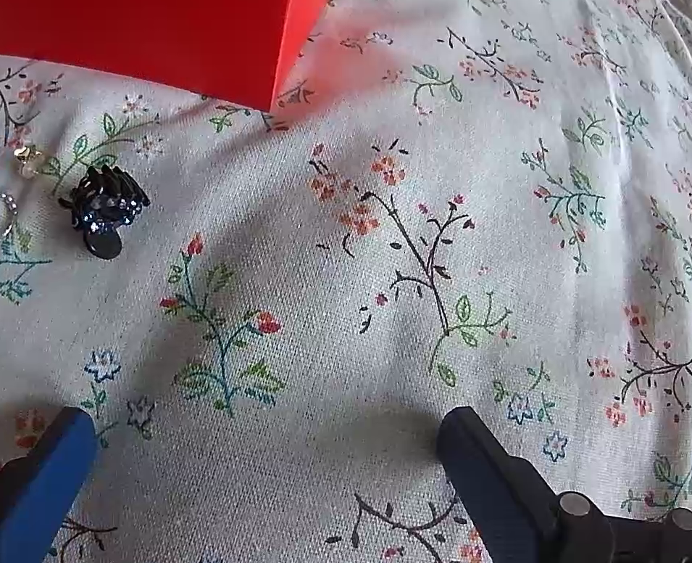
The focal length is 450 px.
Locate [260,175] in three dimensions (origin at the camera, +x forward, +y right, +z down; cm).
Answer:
(13.2, -2.6, -3.2)

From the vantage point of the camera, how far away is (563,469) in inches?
4.63

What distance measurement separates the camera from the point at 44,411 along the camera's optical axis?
0.093 metres

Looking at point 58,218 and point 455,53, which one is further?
point 455,53

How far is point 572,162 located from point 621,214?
0.105 feet

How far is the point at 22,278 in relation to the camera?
0.345ft

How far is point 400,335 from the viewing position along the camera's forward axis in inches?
4.85

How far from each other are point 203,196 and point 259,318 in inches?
1.65

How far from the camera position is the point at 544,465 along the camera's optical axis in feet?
0.383

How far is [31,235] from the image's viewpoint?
0.110m

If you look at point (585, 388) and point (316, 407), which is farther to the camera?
point (585, 388)

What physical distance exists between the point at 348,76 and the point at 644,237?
0.146 m

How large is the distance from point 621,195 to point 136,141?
0.201 m

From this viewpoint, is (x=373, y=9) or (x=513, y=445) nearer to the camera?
(x=513, y=445)

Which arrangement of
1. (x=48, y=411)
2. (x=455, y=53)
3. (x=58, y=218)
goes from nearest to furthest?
(x=48, y=411) → (x=58, y=218) → (x=455, y=53)

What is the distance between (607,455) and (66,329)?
17.3 cm

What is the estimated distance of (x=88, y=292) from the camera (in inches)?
4.32

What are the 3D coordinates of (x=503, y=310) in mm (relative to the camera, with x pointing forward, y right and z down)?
(135, 50, 9)

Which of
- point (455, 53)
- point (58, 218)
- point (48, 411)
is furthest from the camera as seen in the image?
point (455, 53)

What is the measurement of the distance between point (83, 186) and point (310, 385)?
0.264 ft

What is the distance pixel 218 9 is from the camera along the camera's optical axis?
0.109 m

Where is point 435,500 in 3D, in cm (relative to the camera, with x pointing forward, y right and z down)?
(10.6, 2.5, 5.7)

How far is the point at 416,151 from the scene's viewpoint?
14.6 cm
